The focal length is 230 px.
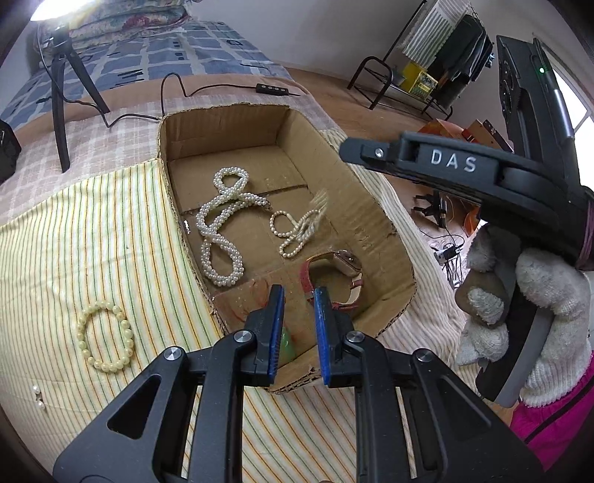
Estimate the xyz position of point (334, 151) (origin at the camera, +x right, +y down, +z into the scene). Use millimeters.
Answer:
(41, -92, 240)

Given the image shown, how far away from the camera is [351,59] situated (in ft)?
5.04

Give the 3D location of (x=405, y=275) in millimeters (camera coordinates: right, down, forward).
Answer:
(104, 39, 200)

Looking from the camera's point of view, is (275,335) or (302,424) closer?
(275,335)

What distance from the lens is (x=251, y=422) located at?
0.14 m

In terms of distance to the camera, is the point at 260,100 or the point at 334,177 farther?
the point at 260,100

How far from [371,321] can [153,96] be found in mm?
457

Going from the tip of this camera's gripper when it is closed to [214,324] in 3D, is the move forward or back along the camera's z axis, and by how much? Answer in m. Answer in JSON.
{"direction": "forward", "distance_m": 0.037}

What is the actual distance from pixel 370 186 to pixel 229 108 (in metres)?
0.23

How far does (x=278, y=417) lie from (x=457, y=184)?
0.658ft

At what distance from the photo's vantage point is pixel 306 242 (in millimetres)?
237

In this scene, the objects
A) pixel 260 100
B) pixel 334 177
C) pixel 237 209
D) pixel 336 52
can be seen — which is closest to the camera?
pixel 237 209

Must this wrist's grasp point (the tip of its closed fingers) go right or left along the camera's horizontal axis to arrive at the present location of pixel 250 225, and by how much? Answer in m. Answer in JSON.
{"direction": "left", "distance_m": 0.046}

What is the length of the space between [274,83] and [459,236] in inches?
47.54

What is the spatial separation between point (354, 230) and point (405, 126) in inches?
72.96

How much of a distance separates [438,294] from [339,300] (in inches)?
7.21

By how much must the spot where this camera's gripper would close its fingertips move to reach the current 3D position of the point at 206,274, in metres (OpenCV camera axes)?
(-0.076, -0.001, 0.046)

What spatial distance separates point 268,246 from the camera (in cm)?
21.9

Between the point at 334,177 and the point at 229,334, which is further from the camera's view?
the point at 334,177

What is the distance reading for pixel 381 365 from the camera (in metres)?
0.06

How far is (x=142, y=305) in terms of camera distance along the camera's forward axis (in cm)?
15.0

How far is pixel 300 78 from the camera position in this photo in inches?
53.82

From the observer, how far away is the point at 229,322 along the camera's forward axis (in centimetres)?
16.8

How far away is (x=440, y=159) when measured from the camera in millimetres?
71

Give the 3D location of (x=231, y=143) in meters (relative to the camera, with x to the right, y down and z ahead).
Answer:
(-0.082, -0.112, 0.258)

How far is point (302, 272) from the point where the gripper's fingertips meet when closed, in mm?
73

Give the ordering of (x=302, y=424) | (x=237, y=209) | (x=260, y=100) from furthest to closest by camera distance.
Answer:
1. (x=260, y=100)
2. (x=237, y=209)
3. (x=302, y=424)
